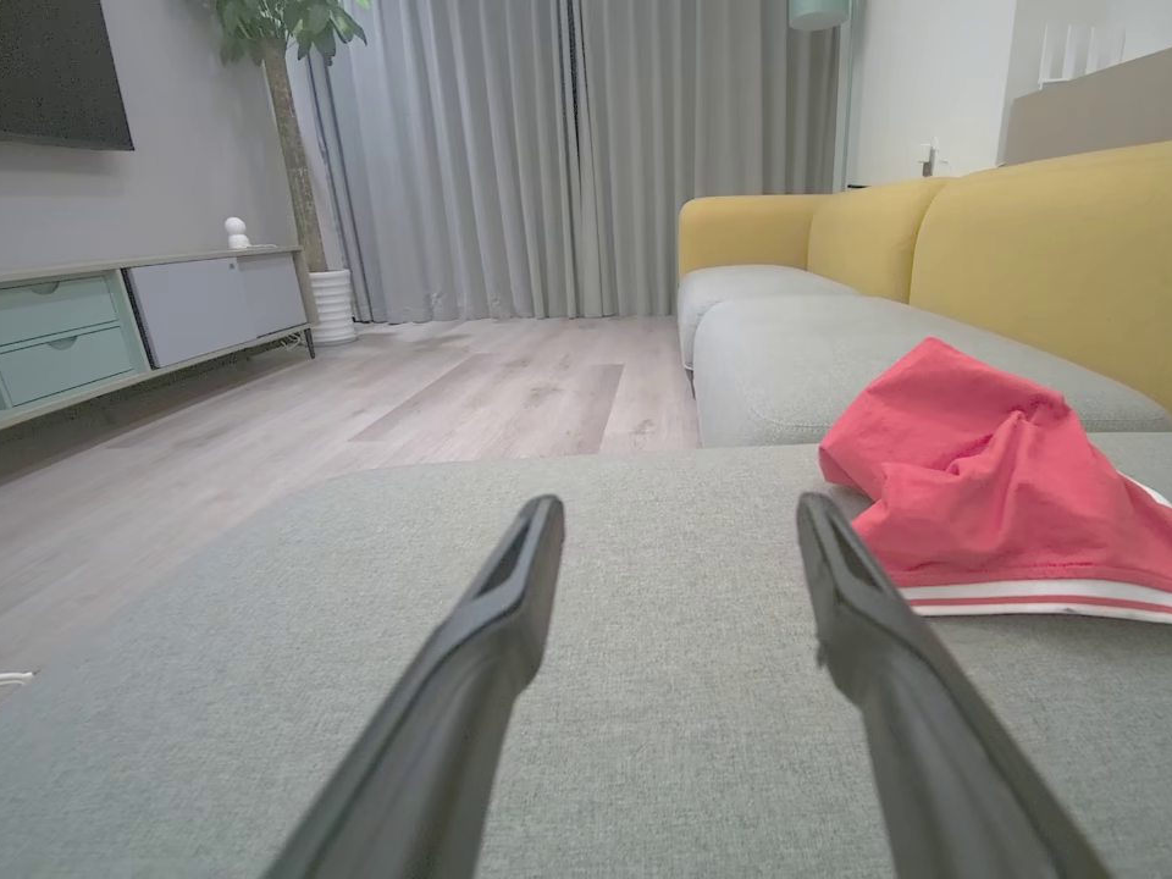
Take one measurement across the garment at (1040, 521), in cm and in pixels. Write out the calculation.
True size ≈ 10.1 cm
Opposite edges: (967, 613), (1098, 450)
Size in pixels = √((1098 − 967)² + (613 − 450)²) = 209 px
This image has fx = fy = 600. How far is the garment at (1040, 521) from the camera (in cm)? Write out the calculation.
Depth = focal length × true size / size in pixels = 600 × 10.1 / 209 = 29.0 cm
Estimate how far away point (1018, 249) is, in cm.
114.8
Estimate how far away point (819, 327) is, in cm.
108.7
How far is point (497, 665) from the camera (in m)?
0.073
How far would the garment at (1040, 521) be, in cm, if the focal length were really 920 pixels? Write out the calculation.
Depth = focal length × true size / size in pixels = 920 × 10.1 / 209 = 44.5 cm
